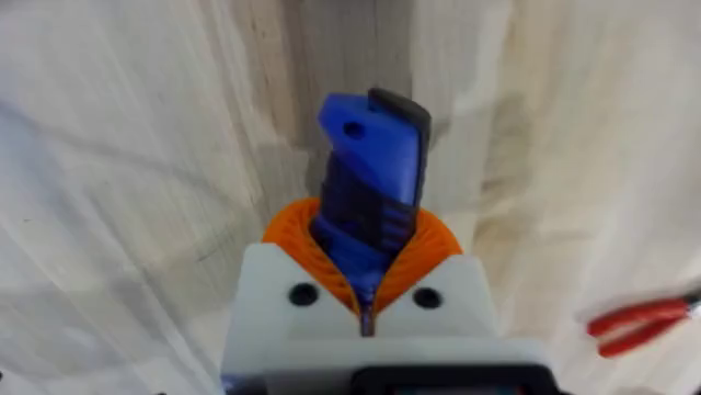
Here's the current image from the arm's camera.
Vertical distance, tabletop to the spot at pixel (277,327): 13 cm
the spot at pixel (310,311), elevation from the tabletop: 13 cm
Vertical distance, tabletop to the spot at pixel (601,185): 0 cm
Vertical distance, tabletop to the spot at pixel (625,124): 0 cm
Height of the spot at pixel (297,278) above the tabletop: 11 cm
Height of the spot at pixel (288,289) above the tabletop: 12 cm
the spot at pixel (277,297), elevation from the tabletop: 12 cm
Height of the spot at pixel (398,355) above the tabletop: 14 cm
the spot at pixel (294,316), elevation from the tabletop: 13 cm
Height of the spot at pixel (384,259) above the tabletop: 10 cm
